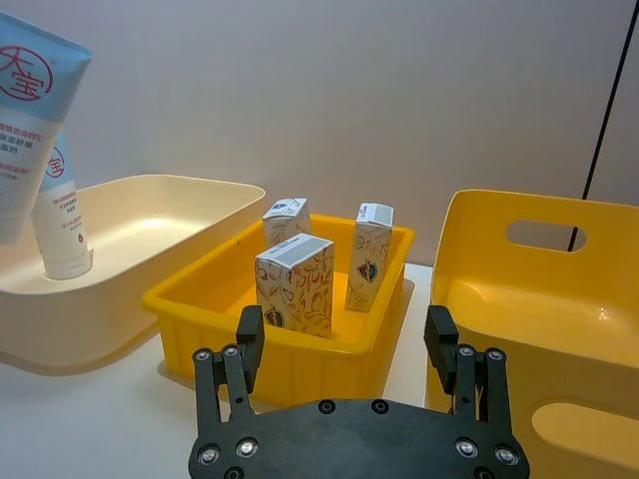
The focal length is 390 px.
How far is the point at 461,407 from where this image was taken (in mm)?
127

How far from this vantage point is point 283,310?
29.5 centimetres

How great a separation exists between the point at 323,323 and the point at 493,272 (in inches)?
9.52

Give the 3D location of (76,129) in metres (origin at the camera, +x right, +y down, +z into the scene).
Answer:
(-0.424, -0.192, 0.674)

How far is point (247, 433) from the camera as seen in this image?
114mm

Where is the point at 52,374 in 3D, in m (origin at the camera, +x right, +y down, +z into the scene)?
(-0.221, 0.111, 0.319)

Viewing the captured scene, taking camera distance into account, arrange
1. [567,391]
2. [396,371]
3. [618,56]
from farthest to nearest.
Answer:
[618,56] > [396,371] > [567,391]

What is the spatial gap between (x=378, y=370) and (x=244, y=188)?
352mm

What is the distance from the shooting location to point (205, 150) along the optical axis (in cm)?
59.2

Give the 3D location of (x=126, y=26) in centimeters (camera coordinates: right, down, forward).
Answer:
(-28.2, -31.0, 56.3)

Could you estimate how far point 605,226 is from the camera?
407 mm

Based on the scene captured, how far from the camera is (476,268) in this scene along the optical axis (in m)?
0.473

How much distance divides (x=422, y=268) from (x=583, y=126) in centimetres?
23.8

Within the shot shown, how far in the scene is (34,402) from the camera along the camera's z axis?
292mm

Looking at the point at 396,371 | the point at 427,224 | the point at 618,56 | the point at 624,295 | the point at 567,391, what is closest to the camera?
the point at 567,391

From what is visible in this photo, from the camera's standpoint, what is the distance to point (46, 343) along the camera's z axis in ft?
1.003

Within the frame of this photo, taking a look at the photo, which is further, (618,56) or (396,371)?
(618,56)

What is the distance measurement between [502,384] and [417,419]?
1.52 inches

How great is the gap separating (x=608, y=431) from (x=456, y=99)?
0.345 metres

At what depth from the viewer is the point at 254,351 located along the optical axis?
0.496 feet

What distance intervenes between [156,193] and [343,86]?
0.349 meters

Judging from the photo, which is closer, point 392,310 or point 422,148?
point 392,310

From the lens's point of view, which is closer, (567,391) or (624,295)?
(567,391)
